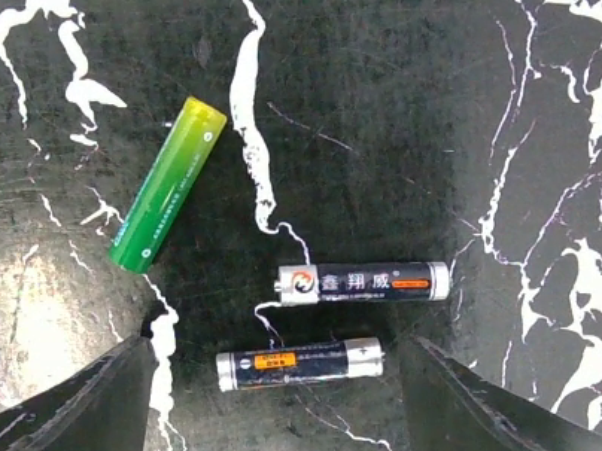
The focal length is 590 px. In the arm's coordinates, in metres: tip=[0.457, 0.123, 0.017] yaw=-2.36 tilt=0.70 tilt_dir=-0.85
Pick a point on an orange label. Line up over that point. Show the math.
Orange label: pixel (270, 360)
Spot straight below the gripper: (277, 353)
Gap right in the picture ≈ -0.001 m
Gap up in the picture ≈ -0.001 m
Picture right, in the arm's axes = (cos(yaw), sin(yaw)) = (cos(-2.36), sin(-2.36)) = (-0.710, -0.704)
Picture up, in the arm's axes = (-sin(yaw), cos(yaw)) = (0.704, -0.710)
Move = gap right * picture right + gap up * picture up = -0.001 * (-0.710, -0.704) + (-0.001) * (0.704, -0.710) = (0.000, 0.001) m
Target = tip + move = (0.457, 0.123) + (0.000, 0.001) = (0.457, 0.124) m
Distance to move = sqrt(0.000^2 + 0.001^2) = 0.001 m
Lined up already (within 0.02 m)? 0.001 < 0.02, so yes
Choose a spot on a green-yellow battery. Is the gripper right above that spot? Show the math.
Green-yellow battery: pixel (197, 128)
Spot straight below the gripper: (277, 353)
Gap right in the picture ≈ -0.018 m
Gap up in the picture ≈ 0.056 m
Picture right, in the arm's axes = (cos(yaw), sin(yaw)) = (cos(-2.36), sin(-2.36)) = (-0.710, -0.704)
Picture up, in the arm's axes = (-sin(yaw), cos(yaw)) = (0.704, -0.710)
Move = gap right * picture right + gap up * picture up = -0.018 * (-0.710, -0.704) + 0.056 * (0.704, -0.710) = (0.052, -0.027) m
Target = tip + move = (0.457, 0.123) + (0.052, -0.027) = (0.509, 0.096) m
Distance to move = sqrt(0.052^2 + (-0.027)^2) = 0.059 m
Lined up (within 0.02 m)? 0.059 >= 0.02, so no
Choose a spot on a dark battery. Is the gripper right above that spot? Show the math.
Dark battery: pixel (343, 359)
Spot straight below the gripper: (277, 353)
Gap right in the picture ≈ 0.017 m
Gap up in the picture ≈ -0.001 m
Picture right, in the arm's axes = (cos(yaw), sin(yaw)) = (cos(-2.36), sin(-2.36)) = (-0.710, -0.704)
Picture up, in the arm's axes = (-sin(yaw), cos(yaw)) = (0.704, -0.710)
Move = gap right * picture right + gap up * picture up = 0.017 * (-0.710, -0.704) + (-0.001) * (0.704, -0.710) = (-0.013, -0.011) m
Target = tip + move = (0.457, 0.123) + (-0.013, -0.011) = (0.444, 0.112) m
Distance to move = sqrt((-0.013)^2 + (-0.011)^2) = 0.017 m
Lined up (within 0.02 m)? 0.017 < 0.02, so yes
